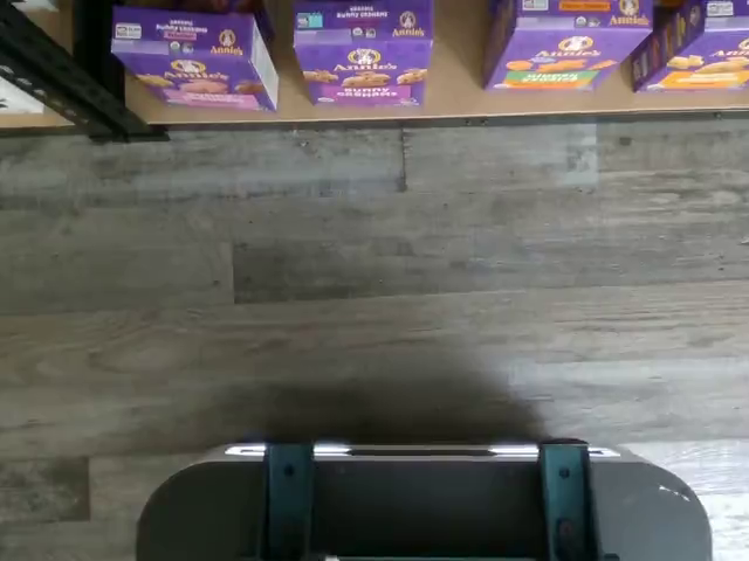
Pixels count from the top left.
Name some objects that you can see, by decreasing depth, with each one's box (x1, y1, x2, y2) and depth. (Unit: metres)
- black metal shelf frame: [0, 0, 169, 141]; 0.752 m
- purple snack box: [485, 0, 653, 90]; 0.743 m
- purple snack box: [632, 0, 749, 91]; 0.729 m
- purple snack box: [294, 0, 434, 106]; 0.724 m
- purple snack box: [111, 7, 279, 111]; 0.705 m

